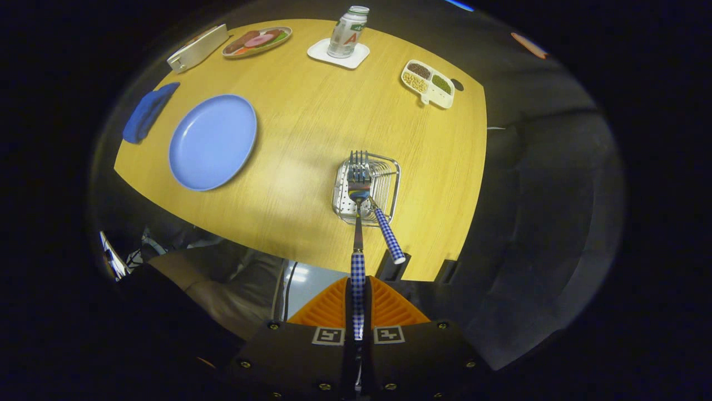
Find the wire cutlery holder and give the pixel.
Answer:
(389, 192)

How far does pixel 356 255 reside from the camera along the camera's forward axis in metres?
0.14

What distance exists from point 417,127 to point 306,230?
1.092 feet

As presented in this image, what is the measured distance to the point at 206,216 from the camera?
25.1cm

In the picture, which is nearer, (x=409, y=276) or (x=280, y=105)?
(x=280, y=105)

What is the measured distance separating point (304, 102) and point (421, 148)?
26.5 cm

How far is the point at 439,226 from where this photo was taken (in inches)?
14.36

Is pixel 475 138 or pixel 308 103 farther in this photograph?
pixel 475 138

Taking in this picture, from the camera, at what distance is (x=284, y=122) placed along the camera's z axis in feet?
0.93

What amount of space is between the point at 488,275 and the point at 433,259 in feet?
1.04

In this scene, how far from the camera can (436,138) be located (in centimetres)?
36.5

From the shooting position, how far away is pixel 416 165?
352mm

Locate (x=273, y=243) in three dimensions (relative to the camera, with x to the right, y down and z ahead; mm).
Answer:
(-148, 69, 284)

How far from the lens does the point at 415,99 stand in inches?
13.85

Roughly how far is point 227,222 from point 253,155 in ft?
0.48

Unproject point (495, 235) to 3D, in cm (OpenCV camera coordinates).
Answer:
(44.8, 10.4, 47.3)

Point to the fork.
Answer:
(359,223)

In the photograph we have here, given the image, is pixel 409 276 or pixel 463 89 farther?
pixel 463 89

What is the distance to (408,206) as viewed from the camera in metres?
0.35
